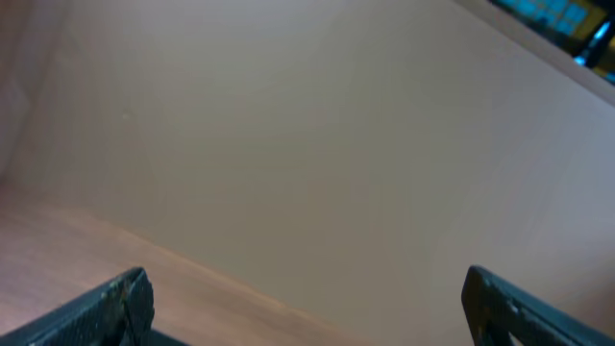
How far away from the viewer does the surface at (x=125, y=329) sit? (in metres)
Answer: Approximately 0.083 metres
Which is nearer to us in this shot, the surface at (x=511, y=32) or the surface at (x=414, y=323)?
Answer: The surface at (x=511, y=32)
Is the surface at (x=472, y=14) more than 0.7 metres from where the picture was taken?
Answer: No
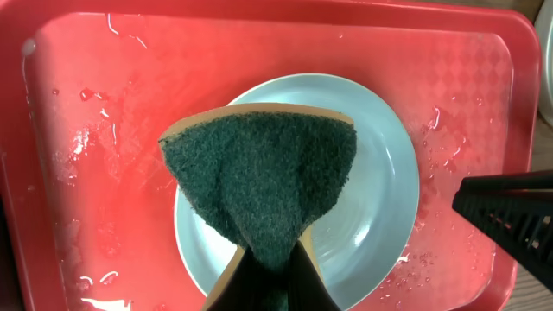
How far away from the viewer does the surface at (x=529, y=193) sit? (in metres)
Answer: Approximately 0.162 metres
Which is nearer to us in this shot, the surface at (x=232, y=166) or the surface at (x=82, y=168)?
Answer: The surface at (x=232, y=166)
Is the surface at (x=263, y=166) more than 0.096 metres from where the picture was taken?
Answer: No
